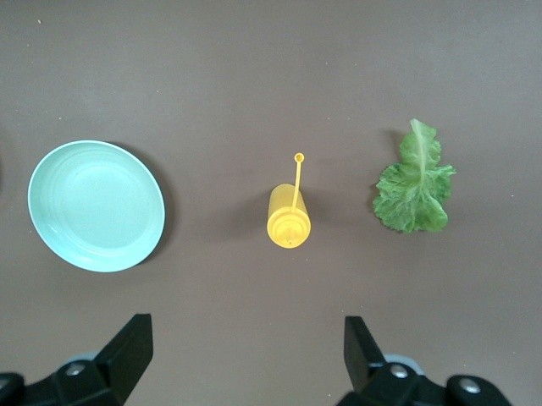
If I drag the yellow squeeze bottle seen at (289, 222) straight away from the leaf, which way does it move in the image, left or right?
left

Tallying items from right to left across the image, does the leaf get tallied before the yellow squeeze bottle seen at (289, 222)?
yes

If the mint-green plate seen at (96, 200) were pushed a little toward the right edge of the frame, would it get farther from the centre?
no

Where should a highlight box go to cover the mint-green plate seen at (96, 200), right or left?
left

